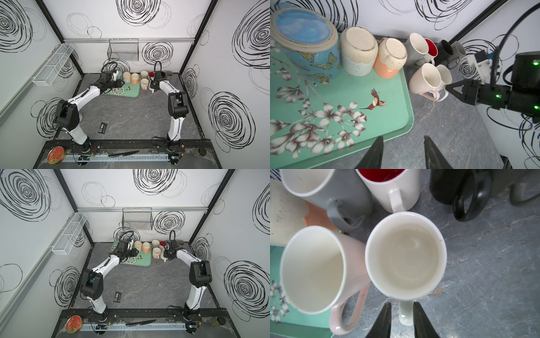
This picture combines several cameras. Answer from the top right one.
L/R offset to the peach mug at column 391, row 58 from the tips in mm?
Answer:
Left by 33 millimeters.
L/R offset to the green floral tray at column 372, row 87 from the tips in mm?
Answer:
Left by 98 millimeters.
L/R offset to the blue butterfly mug at column 307, row 43 from the tips in mm?
Answer:
Left by 149 millimeters.
L/R offset to the cream speckled mug at column 357, row 51 from the tips in mm?
Answer:
Left by 102 millimeters.
L/R offset to the white mug at column 443, row 76 from the tips in mm?
Answer:
Right by 164 millimeters.
